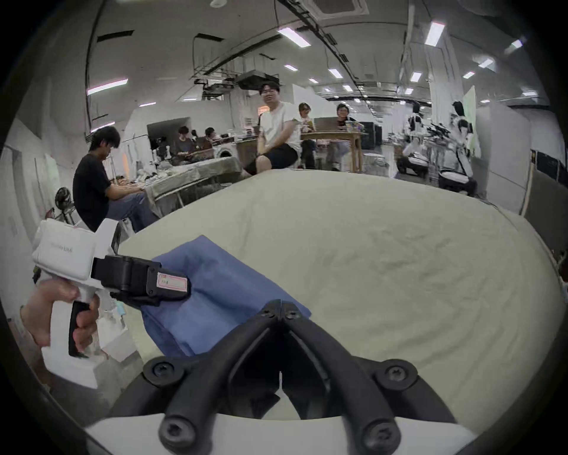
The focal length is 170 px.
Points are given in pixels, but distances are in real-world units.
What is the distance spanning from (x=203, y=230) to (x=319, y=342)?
510 millimetres

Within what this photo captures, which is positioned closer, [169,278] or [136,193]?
[169,278]

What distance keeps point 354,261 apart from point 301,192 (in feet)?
1.472

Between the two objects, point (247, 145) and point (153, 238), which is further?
point (247, 145)

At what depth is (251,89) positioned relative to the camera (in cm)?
529.7

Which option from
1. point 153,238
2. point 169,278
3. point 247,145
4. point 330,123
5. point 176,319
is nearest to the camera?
point 176,319

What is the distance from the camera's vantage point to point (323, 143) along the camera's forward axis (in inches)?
92.01

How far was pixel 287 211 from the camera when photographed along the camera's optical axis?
55.2 cm

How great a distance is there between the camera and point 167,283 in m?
0.173

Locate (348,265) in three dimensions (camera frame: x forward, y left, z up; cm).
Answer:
(30.9, -12.6, -7.4)

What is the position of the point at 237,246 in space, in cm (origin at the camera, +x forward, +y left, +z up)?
(40.3, 11.4, -4.6)

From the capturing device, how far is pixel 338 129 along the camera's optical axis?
178.1 centimetres

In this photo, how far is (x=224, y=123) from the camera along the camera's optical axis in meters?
6.344

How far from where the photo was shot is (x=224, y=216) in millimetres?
573

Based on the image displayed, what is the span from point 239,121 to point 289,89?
101.80 inches

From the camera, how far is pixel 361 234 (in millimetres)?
394

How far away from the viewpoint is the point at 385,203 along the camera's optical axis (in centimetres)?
54.9

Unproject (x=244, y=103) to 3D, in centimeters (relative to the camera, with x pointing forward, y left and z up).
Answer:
(614.6, 179.4, 558.7)

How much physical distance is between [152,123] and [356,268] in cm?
729.0

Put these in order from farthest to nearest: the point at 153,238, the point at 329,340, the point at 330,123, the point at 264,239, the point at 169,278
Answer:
the point at 330,123 > the point at 153,238 > the point at 264,239 > the point at 169,278 > the point at 329,340

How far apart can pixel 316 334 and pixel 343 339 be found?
160mm

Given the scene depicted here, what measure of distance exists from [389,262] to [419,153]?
387.6 centimetres

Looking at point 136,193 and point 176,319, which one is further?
point 136,193
